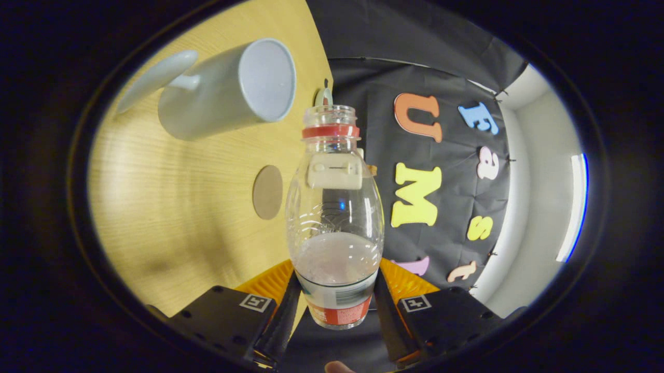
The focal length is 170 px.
> Let me know the depth of the coaster at (267, 191). Roughly is fine. Say it as you would aloud.
twenty-eight centimetres
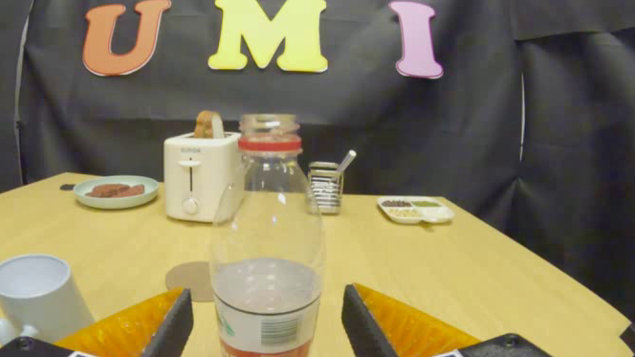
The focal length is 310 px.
> Let me know the depth of the metal utensil holder at (325, 188). Roughly is fine. Say it as you would aloud.
sixty-three centimetres
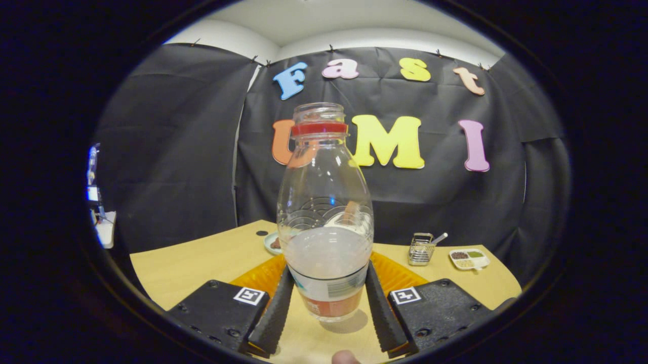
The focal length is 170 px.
> Let me know the depth of the surface at (308, 287). Roughly is fine. Say it as you would aloud.
ten centimetres
